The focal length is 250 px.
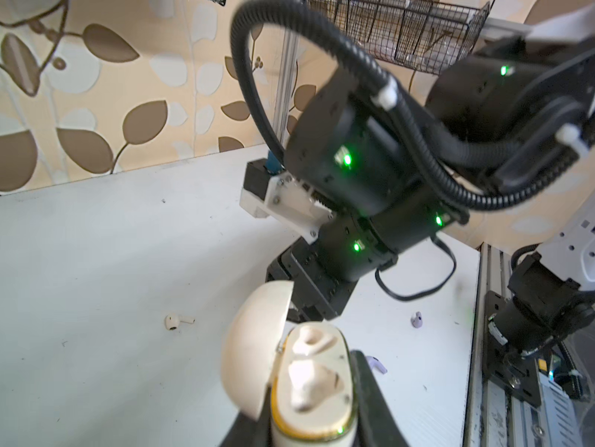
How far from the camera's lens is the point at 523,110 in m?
0.120

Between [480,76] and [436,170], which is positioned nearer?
[436,170]

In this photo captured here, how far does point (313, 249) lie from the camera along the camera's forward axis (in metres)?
0.216

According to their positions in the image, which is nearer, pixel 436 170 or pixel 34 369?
pixel 436 170

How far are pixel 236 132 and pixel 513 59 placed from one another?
73.4cm

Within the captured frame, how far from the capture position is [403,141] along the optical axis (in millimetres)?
122

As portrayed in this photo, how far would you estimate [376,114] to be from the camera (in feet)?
0.401

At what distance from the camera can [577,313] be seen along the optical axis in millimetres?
283

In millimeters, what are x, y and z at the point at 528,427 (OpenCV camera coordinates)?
(284, 234, 285)

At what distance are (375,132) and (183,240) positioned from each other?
0.388m

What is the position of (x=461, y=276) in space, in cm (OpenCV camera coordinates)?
(34.5, 10.5, 49.8)

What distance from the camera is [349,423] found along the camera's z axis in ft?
0.201

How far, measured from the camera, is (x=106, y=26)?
0.460m

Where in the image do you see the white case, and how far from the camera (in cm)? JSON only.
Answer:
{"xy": [311, 383], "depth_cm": 6.7}

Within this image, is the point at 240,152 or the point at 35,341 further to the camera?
the point at 240,152

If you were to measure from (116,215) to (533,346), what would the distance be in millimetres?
680

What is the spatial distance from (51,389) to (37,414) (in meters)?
0.019

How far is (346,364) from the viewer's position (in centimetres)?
7.3
